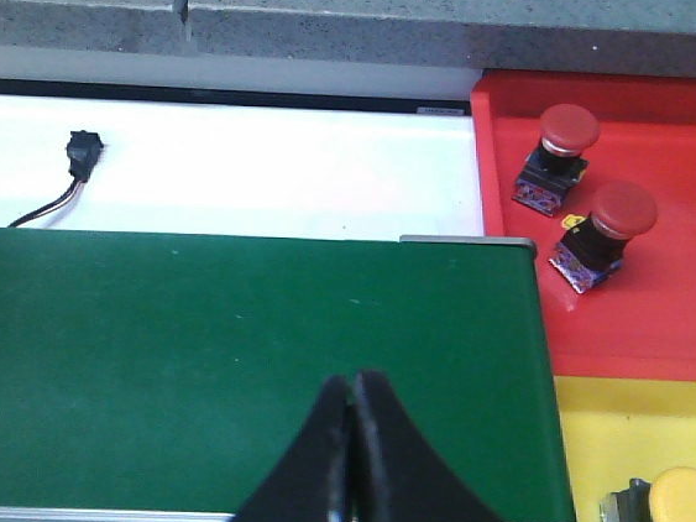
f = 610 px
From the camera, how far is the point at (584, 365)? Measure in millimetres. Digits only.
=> 352
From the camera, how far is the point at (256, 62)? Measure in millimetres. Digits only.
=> 467
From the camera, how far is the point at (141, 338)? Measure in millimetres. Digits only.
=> 313
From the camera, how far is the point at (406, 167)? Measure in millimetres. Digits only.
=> 470
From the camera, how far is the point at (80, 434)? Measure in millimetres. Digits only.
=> 286
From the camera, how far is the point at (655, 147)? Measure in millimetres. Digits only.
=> 488
